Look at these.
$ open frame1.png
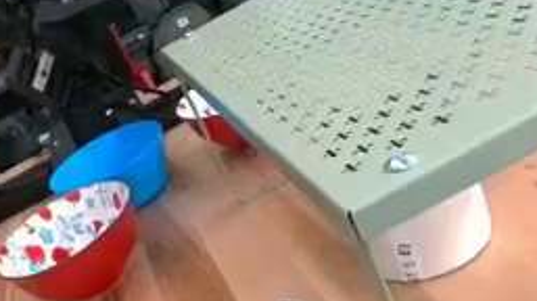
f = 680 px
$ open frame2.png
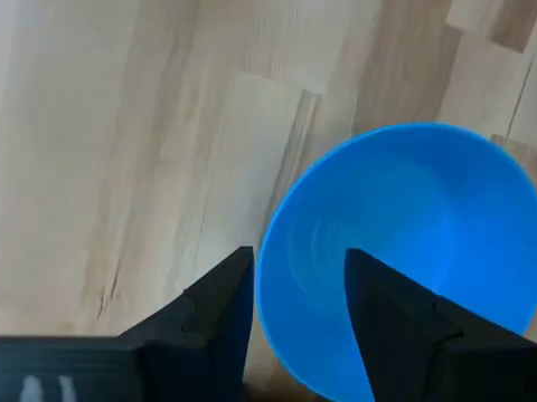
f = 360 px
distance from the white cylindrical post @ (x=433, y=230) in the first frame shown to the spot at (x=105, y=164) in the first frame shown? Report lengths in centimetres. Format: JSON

{"value_cm": 37.8}

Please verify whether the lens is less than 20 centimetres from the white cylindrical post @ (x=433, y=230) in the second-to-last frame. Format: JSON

{"value": false}

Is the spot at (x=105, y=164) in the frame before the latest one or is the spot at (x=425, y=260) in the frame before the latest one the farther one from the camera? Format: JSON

{"value": "spot at (x=105, y=164) in the frame before the latest one"}

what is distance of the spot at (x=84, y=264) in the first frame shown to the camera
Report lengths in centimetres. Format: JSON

{"value_cm": 45.5}

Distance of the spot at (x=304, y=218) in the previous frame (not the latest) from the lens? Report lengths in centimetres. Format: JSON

{"value_cm": 48.4}

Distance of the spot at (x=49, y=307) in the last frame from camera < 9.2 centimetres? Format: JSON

{"value": false}

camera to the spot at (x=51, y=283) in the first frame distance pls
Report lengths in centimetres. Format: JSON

{"value_cm": 45.3}

